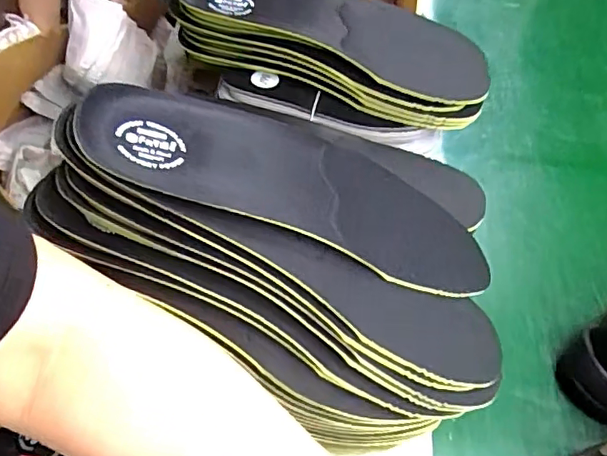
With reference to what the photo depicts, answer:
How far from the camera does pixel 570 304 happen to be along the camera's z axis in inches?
21.89

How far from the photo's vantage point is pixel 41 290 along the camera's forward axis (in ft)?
0.763

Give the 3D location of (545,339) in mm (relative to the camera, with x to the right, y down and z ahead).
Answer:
(225, 103, 516)

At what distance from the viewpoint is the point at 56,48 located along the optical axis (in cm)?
107.8

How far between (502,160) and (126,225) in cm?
46.9

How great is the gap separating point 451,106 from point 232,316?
0.965ft

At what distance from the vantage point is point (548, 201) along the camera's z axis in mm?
616

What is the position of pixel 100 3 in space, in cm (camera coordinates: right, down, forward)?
(-37.6, -41.4, 103.0)

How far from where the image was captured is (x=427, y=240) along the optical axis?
427 millimetres

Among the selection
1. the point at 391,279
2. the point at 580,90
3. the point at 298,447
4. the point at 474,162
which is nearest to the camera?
the point at 298,447

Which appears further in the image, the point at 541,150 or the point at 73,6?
the point at 73,6

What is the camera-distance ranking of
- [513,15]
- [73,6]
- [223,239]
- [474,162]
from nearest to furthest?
[223,239] < [474,162] < [513,15] < [73,6]

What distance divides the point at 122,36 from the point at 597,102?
837mm

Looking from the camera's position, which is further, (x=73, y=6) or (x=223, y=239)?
(x=73, y=6)

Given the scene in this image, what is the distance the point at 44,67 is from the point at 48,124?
0.109m

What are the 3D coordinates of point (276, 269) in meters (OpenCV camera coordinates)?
(-0.016, 0.025, 0.337)

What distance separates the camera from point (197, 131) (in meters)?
0.361

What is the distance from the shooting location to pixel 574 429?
0.478 metres

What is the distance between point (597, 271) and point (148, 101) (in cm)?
48.4

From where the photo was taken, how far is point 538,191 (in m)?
0.620

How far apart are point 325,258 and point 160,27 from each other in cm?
92.1

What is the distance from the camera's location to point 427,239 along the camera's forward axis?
16.88 inches

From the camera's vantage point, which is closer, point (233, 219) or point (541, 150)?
point (233, 219)
